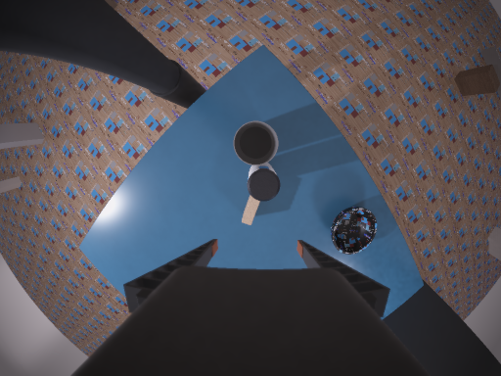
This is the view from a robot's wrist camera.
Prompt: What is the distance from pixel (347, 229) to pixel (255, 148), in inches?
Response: 11.9

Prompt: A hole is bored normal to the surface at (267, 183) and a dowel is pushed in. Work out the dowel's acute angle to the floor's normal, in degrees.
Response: 0

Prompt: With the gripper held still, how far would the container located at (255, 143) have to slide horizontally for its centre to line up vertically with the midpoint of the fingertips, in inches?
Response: 2.9

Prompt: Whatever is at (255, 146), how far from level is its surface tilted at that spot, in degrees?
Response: 0

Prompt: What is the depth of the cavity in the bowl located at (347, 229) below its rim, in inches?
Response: 1.9

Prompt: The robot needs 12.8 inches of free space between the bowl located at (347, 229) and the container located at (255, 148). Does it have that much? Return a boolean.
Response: false

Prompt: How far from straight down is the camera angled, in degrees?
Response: 13

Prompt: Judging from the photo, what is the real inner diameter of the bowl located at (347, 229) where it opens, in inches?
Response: 4.2

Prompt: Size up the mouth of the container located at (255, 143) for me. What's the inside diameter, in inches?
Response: 2.8

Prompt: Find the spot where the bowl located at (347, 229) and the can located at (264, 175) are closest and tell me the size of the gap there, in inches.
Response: 6.5

